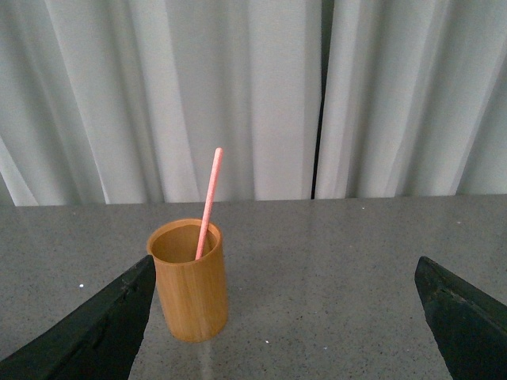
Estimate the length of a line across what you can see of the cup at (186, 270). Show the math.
Real span ≈ 14.4 cm
Endpoints: (182, 219), (192, 341)
Span in pixels = √((192 − 182)² + (341 − 219)²) = 122 px
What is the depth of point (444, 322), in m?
0.09
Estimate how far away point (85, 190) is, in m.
0.71
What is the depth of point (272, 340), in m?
0.38
